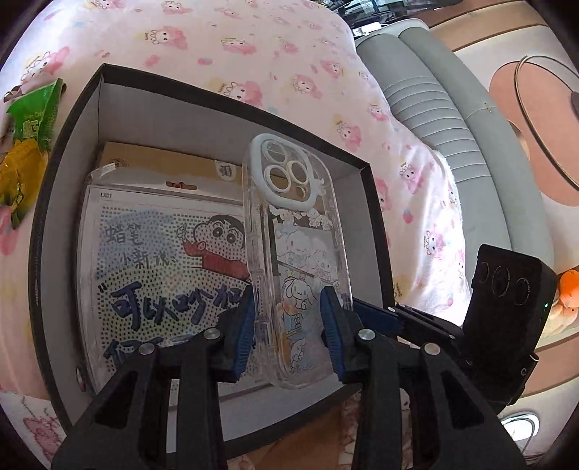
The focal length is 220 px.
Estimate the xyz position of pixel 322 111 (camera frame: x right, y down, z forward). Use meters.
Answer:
(0.073, -0.268, 0.419)

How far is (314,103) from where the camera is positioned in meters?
0.410

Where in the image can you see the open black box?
(36, 253)

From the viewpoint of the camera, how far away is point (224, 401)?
5.77 inches

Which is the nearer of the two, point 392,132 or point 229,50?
point 229,50

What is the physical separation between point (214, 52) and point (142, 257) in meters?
0.361

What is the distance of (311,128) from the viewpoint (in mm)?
380

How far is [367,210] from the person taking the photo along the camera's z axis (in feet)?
0.868

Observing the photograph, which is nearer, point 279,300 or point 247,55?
point 279,300

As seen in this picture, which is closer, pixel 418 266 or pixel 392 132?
pixel 418 266

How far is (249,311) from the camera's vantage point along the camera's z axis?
0.099 meters

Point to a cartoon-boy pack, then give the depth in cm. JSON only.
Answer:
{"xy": [159, 260], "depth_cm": 14.6}

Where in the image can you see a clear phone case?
[295,231]

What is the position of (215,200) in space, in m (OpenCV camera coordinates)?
(-0.065, -0.032, 0.190)

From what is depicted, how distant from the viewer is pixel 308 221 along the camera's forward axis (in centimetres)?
13.7

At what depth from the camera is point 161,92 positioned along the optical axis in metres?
0.113

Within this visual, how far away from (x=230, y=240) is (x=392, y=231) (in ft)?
1.111

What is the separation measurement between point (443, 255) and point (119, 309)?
1.914 ft

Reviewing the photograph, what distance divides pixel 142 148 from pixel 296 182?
0.492 ft

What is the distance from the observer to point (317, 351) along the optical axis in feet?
0.379

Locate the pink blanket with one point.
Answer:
(253, 43)
